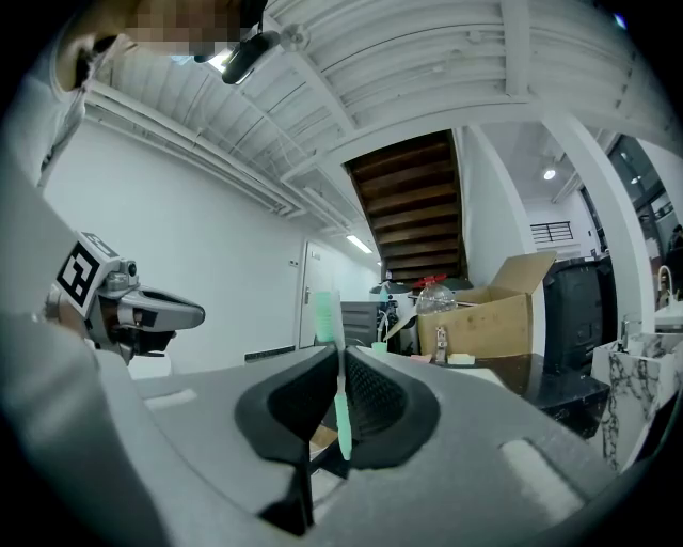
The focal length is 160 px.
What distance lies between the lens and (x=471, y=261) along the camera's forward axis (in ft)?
6.370

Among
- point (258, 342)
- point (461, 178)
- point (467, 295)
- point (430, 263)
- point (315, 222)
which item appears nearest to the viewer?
point (467, 295)

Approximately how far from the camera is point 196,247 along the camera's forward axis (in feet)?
4.750

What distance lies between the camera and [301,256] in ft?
9.141

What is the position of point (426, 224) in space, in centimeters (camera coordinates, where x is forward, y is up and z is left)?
(200.9, 59.5, -115.2)

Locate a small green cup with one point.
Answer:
(379,347)

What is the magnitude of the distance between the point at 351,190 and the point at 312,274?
1622 millimetres

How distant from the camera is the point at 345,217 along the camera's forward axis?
260.1cm

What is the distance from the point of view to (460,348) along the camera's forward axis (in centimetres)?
61.5

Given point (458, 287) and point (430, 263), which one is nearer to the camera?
point (458, 287)

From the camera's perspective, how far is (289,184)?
183.3 cm

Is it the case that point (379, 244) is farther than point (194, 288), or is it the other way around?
point (379, 244)

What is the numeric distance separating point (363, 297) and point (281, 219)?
10.030 ft

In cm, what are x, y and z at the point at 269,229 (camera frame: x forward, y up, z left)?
(229.3, 59.9, 109.3)

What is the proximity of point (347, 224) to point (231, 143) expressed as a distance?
2.224 metres

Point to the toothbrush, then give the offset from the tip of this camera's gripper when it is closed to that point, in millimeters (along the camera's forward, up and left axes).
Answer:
(340,405), offset (0, -57, -6)

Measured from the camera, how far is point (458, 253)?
6.598 ft

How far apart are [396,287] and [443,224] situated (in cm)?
111.8

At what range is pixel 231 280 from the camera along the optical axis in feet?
5.810
